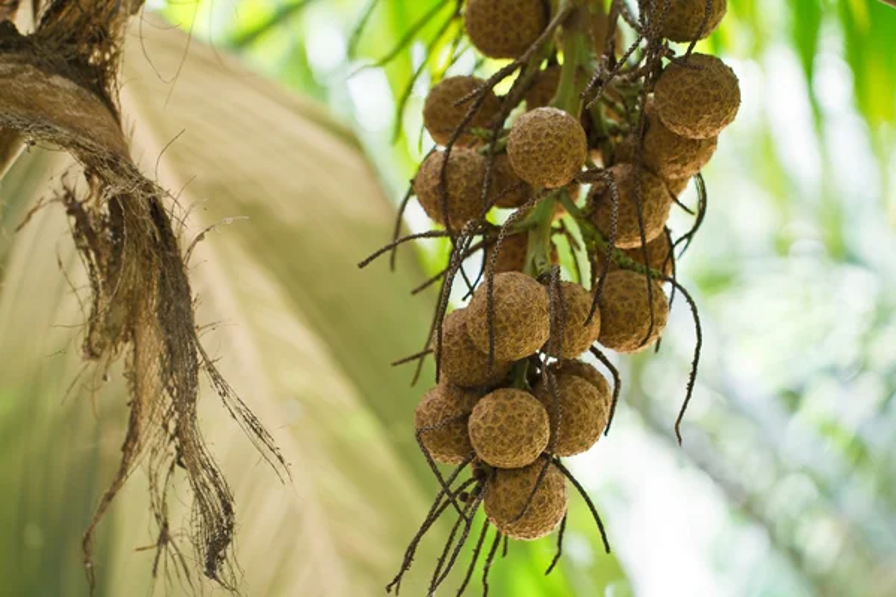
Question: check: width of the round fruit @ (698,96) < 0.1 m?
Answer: Yes.

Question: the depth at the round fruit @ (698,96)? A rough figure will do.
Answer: 1.3 m.

